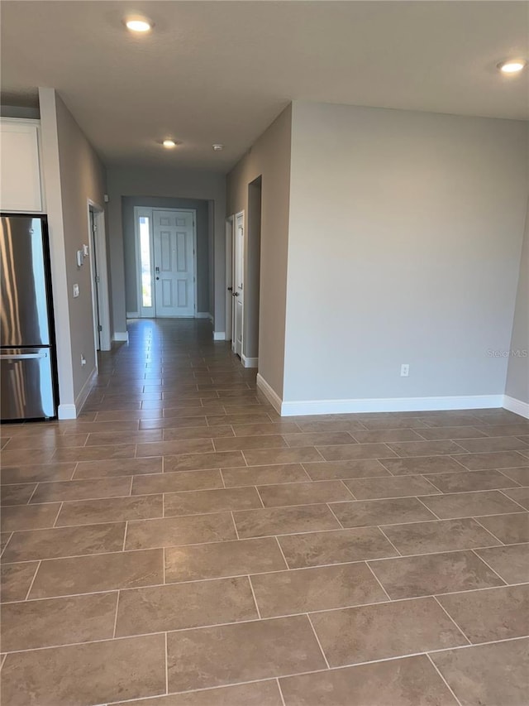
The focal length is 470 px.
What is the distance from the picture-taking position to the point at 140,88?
344cm

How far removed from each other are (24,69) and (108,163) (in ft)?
11.5

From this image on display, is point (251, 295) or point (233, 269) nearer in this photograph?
point (251, 295)

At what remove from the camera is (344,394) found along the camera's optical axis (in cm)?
432

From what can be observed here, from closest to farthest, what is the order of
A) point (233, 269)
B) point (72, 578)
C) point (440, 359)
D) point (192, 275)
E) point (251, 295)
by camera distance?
point (72, 578)
point (440, 359)
point (251, 295)
point (233, 269)
point (192, 275)

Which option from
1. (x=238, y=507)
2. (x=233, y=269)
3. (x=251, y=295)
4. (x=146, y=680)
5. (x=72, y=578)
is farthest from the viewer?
(x=233, y=269)

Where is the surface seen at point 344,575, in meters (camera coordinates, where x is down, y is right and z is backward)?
(1.02, 0.37, -2.14)

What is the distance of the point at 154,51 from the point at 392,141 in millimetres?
2068

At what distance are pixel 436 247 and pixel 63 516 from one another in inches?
143

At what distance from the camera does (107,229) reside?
22.9 ft

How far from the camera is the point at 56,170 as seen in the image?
3.69 meters

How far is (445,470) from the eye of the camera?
324 centimetres

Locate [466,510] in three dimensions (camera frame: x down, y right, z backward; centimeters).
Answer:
(92, 118, -273)

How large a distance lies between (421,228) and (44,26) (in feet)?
10.2

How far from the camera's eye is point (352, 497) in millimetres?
2832

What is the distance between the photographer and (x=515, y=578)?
2148 mm

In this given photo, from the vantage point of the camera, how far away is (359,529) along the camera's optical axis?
2508 mm

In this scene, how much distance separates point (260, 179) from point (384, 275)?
1829mm

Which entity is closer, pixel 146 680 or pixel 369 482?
pixel 146 680

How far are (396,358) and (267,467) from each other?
1.82 metres

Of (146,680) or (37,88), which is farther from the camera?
(37,88)

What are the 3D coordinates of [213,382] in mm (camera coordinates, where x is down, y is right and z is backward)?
(334, -571, -5250)

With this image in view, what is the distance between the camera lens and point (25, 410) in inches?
154
